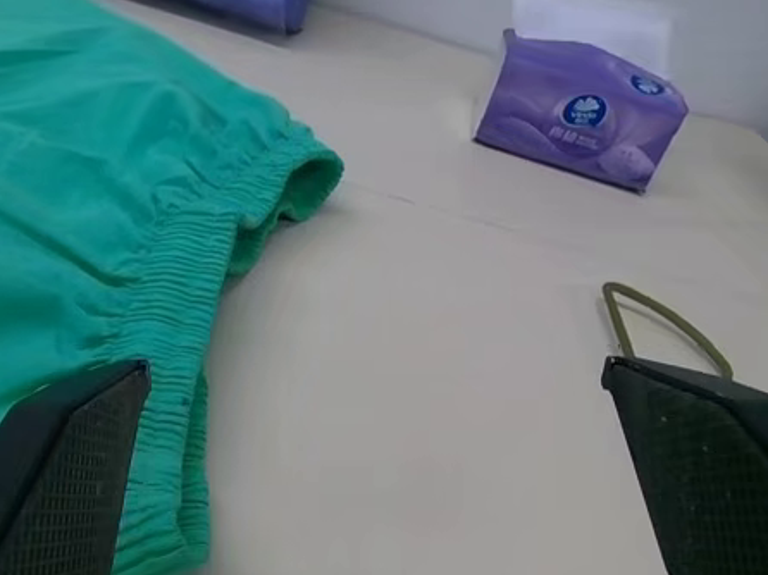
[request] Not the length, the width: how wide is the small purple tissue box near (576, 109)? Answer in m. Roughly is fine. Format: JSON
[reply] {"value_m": 0.08}
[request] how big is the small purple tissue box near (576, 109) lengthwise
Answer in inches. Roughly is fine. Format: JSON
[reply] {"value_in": 5}
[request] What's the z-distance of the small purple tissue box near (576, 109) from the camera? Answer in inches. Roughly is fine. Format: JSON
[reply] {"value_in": 18}
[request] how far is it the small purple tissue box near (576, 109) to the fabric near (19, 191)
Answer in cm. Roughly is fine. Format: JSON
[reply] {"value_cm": 38}
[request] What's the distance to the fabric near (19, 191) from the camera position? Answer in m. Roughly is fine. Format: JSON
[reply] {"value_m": 0.22}
